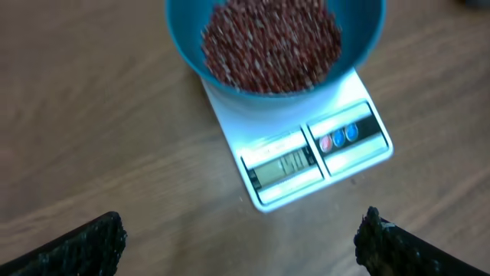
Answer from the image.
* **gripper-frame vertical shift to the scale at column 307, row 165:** 6.1 cm down
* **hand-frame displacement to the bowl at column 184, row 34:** 5.2 cm to the left, 5.9 cm up, 15.7 cm forward
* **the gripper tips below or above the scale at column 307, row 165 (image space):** below
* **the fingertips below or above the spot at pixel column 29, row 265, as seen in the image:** above
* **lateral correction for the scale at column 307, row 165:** right
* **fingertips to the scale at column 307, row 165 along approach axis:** 14.0 cm
